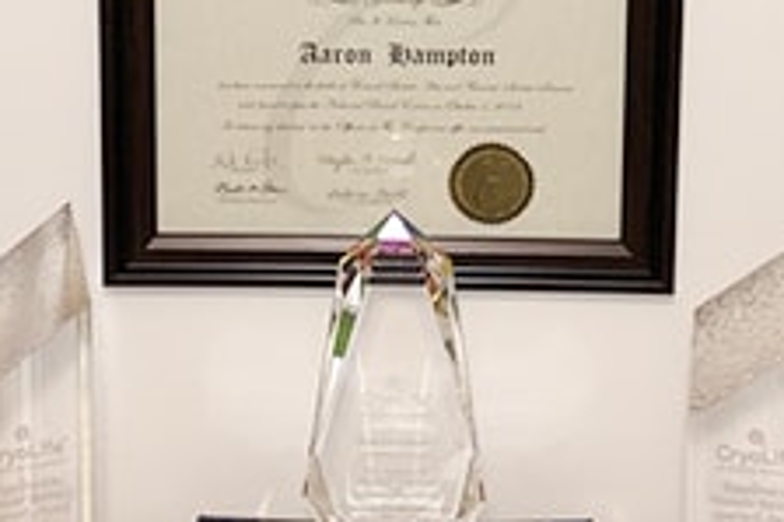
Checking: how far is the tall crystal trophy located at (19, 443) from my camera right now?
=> 1.43 m
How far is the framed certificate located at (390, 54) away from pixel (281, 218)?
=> 0.10 m
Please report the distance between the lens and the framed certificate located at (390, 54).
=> 1.46 m
